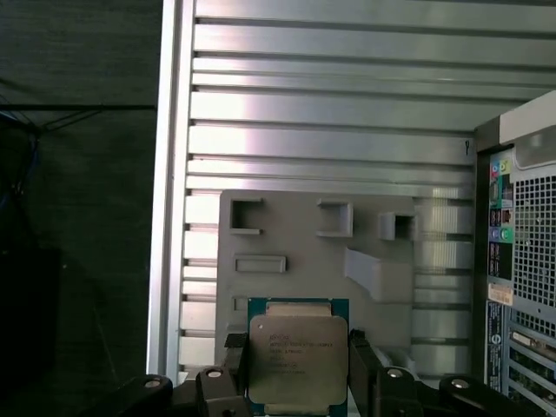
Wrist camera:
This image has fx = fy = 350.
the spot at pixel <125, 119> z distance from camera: 124 centimeters
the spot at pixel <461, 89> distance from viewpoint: 40 centimeters
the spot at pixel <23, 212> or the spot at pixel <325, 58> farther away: The spot at pixel <23, 212>
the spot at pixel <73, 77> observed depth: 126 centimeters
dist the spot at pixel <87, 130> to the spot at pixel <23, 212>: 36 centimeters
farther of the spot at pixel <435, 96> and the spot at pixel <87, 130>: The spot at pixel <87, 130>
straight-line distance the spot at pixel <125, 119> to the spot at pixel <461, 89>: 116 centimeters
